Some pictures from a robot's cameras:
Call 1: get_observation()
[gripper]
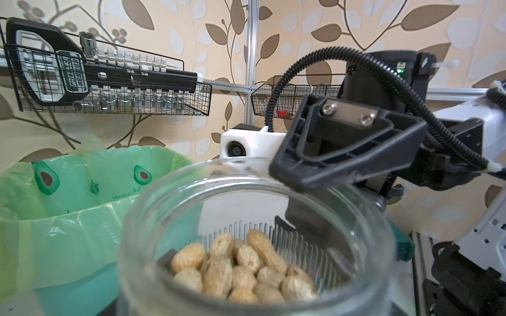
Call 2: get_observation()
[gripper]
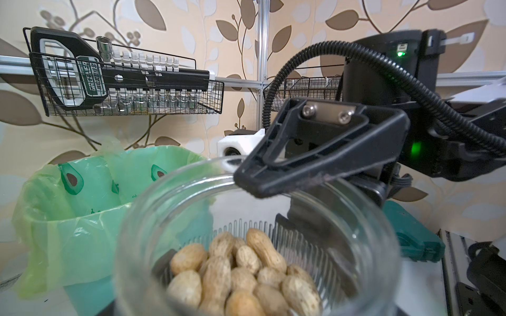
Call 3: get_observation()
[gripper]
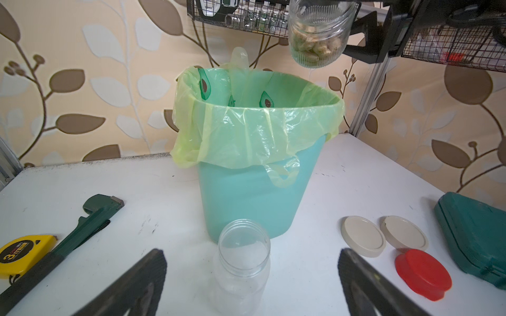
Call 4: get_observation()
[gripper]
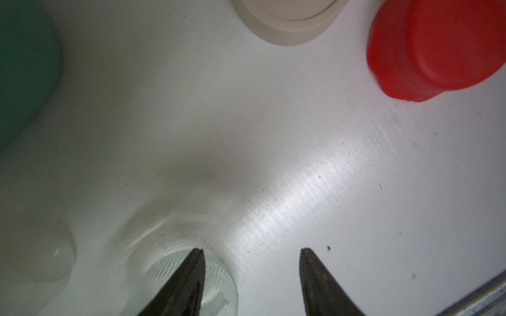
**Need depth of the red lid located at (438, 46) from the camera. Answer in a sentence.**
It's 9.5 cm away.

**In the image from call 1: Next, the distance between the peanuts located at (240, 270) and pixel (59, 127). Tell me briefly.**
Around 58.0 cm.

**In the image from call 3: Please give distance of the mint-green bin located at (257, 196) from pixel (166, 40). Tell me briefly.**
Roughly 43.9 cm in a straight line.

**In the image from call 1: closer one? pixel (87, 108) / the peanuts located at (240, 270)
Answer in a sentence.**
The peanuts located at (240, 270) are closer to the camera.

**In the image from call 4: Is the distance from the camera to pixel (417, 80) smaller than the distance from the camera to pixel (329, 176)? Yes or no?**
yes

